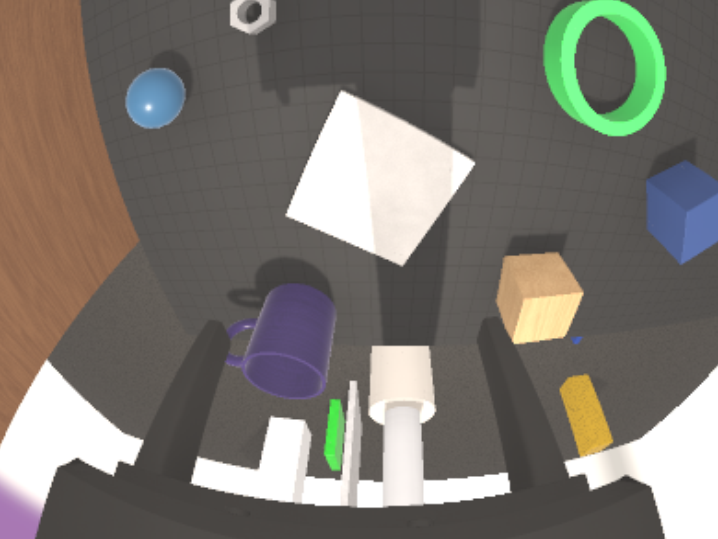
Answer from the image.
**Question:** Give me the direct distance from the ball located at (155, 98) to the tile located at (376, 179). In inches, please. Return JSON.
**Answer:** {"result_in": 6.2}

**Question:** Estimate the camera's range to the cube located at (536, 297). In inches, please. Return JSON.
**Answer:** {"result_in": 8.2}

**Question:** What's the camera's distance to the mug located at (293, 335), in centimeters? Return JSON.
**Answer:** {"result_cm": 23.9}

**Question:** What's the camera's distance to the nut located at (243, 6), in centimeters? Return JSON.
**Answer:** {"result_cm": 14.0}

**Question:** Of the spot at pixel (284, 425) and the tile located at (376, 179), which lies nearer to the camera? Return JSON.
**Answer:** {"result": "tile located at (376, 179)"}

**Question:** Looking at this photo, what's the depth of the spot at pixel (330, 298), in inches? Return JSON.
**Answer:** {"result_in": 11.6}

